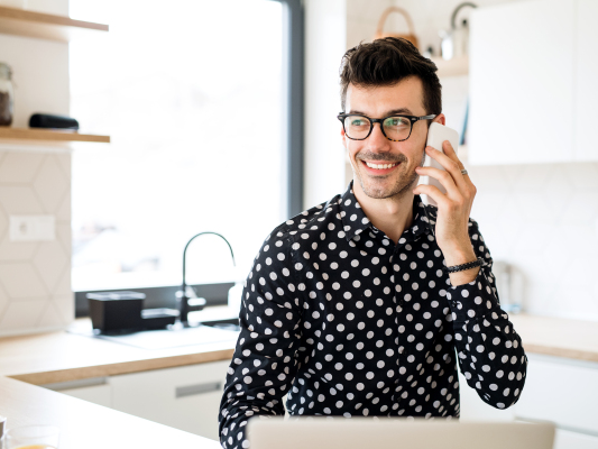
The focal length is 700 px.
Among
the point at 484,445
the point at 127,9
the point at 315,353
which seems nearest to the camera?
the point at 484,445

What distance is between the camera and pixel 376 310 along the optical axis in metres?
1.47

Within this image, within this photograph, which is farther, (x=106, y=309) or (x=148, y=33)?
(x=148, y=33)

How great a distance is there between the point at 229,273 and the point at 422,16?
5.35ft

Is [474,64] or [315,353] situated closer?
[315,353]

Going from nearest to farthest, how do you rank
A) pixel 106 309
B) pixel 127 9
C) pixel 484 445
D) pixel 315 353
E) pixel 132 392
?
1. pixel 484 445
2. pixel 315 353
3. pixel 132 392
4. pixel 106 309
5. pixel 127 9

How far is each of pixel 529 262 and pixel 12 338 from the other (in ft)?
7.18

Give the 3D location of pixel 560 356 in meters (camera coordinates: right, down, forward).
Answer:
(0.91, 0.46, 2.42)

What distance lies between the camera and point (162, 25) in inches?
125

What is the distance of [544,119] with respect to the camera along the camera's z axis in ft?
8.87

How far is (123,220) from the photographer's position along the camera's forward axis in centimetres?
309

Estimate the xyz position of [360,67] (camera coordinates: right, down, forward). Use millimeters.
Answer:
(128, -324, 1441)

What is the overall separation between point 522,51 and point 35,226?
6.55ft

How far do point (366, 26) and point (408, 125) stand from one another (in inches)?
90.0

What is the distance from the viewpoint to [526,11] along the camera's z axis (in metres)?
2.74

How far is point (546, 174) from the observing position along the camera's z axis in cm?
309

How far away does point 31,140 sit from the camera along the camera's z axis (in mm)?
2303

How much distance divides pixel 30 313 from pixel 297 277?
1.54 m

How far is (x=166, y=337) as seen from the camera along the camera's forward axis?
254cm

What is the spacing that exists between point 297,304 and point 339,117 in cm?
40

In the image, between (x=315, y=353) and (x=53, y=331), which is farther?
(x=53, y=331)

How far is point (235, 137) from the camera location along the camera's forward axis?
3.48 meters

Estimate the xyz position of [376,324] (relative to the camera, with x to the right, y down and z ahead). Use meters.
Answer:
(0.16, 0.21, 1.47)
